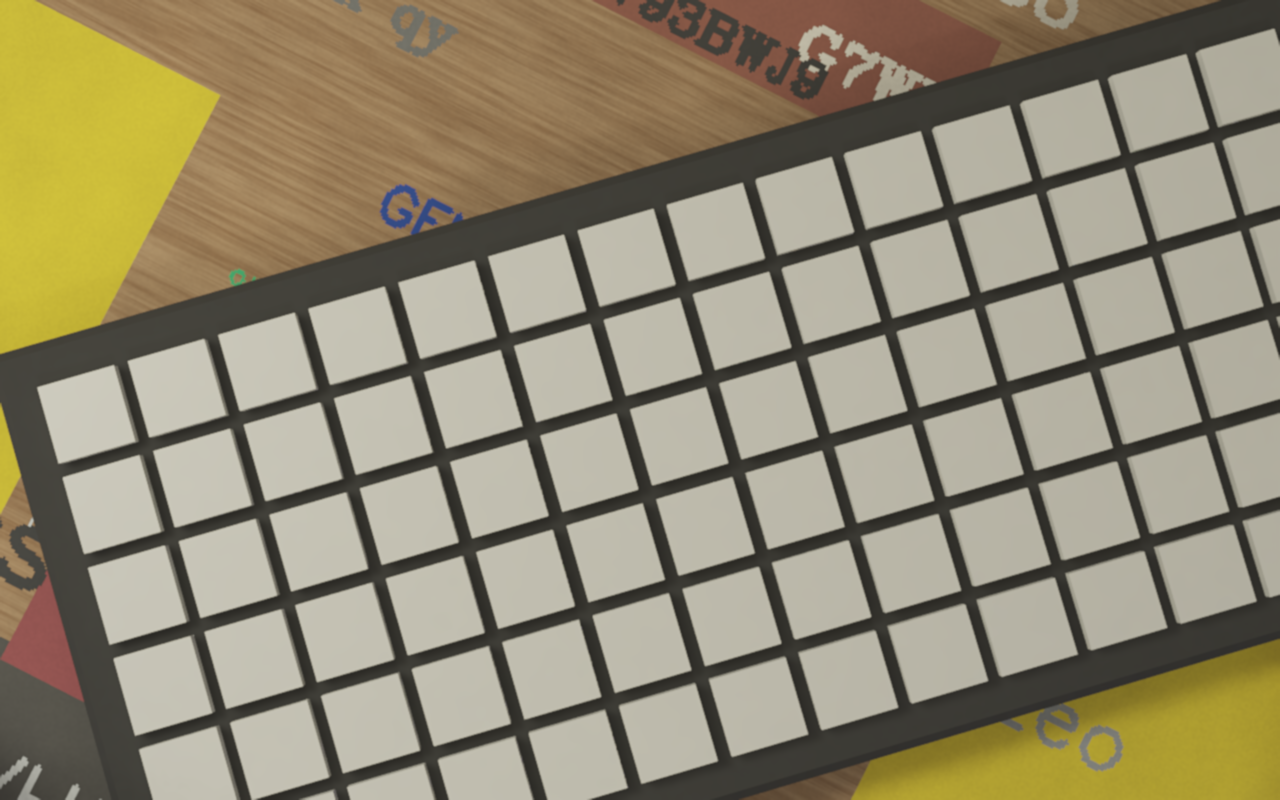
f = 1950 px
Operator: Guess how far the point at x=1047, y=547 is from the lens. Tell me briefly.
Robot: Close to 40.0 cm.
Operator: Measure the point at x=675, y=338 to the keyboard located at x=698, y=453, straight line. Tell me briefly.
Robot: Around 2.4 cm.
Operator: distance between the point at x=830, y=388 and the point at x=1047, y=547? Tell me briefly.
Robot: Just about 5.5 cm.
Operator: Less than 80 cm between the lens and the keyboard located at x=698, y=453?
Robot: Yes
